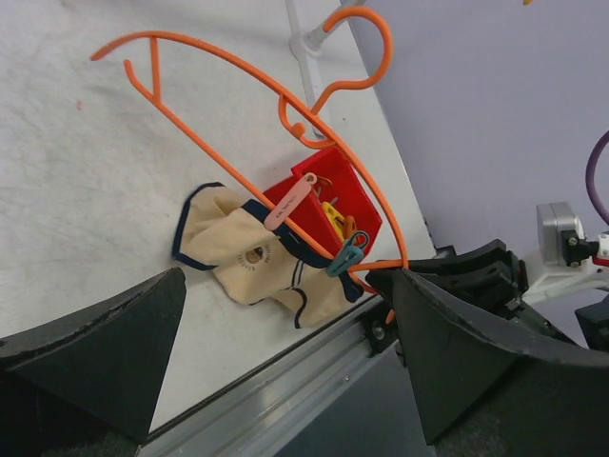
| lateral correction for the teal clip near (352, 252) | Right. |
| nearer to end effector the red bin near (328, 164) vs the small salmon clip near (297, 194) | The small salmon clip. |
| remaining gripper advance to the teal clip near (352, 252) | 13 cm. |
